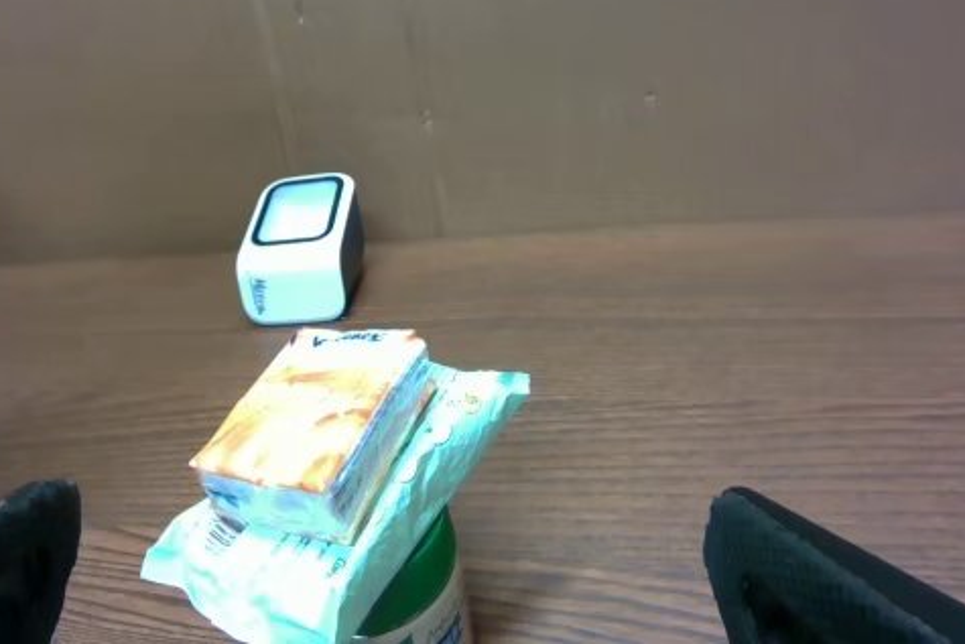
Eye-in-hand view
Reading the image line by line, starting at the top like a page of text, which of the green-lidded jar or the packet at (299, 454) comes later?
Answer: the green-lidded jar
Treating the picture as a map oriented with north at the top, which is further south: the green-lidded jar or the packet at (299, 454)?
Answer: the green-lidded jar
